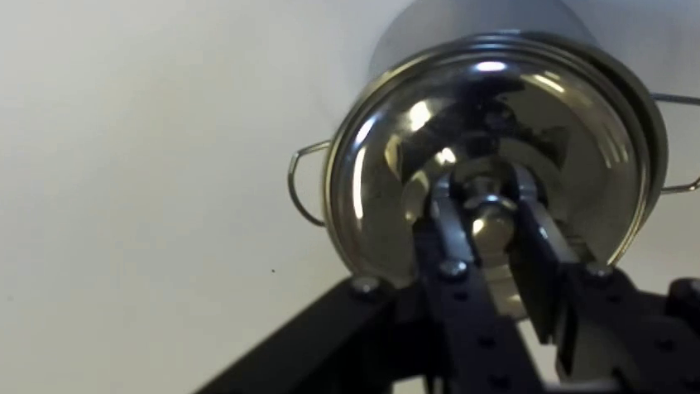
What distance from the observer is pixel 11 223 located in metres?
0.305

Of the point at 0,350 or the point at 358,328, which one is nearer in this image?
the point at 358,328

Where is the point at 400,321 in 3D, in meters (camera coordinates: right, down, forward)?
(0.010, 0.024, 0.119)

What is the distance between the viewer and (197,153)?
0.893 ft

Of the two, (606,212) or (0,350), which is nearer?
(606,212)

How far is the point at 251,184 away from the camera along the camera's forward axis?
279mm

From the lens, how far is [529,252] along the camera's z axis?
0.490ft

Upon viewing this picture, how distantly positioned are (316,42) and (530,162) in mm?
105

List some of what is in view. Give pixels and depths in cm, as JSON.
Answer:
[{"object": "silver lid", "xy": [383, 210], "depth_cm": 18.2}]

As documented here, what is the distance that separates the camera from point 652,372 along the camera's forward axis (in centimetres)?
9.1

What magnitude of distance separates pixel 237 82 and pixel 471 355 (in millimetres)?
183

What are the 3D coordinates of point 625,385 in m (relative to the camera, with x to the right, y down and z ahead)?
(0.044, 0.030, 0.095)

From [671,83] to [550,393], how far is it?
188 millimetres

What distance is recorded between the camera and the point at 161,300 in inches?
12.87

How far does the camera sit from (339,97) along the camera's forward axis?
0.818ft

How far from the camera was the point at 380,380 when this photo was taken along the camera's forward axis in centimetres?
12.3

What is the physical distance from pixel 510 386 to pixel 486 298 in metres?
0.029

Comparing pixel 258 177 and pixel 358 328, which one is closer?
pixel 358 328
